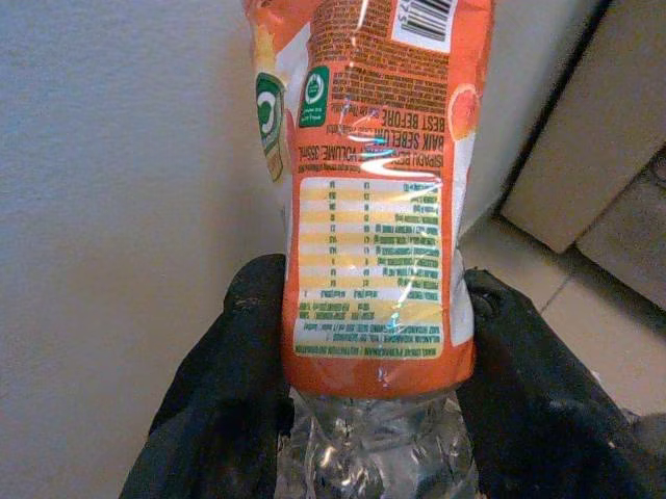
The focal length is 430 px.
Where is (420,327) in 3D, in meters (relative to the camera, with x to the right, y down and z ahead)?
(0.013, 0.013, 0.067)

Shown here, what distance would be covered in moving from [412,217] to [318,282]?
19 mm

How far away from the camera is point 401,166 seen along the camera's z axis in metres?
0.071

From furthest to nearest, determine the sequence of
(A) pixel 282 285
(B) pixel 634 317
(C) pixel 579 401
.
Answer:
(B) pixel 634 317 > (A) pixel 282 285 > (C) pixel 579 401

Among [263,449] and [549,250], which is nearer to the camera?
[263,449]

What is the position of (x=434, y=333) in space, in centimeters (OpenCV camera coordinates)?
(1.6, 1.3, 6.7)

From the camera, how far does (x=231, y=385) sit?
6.1 cm

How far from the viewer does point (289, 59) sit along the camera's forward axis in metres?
0.079

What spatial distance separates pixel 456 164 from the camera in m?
0.074

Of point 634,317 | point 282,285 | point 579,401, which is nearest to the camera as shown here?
point 579,401

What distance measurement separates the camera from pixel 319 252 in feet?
0.229

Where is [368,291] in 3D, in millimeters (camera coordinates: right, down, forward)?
(5, 7, 68)

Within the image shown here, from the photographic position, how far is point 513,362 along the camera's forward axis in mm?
64

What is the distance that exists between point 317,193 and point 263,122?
0.024 metres

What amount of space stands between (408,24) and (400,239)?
0.123 feet

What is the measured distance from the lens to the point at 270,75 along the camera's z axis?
0.270 feet

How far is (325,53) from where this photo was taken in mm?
73

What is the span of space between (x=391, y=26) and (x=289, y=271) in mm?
46

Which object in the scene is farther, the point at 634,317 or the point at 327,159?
the point at 634,317

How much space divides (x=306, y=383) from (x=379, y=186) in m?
0.035

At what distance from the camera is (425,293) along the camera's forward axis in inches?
2.69

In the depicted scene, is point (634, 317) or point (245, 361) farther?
point (634, 317)

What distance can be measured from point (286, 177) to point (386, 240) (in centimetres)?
2.2
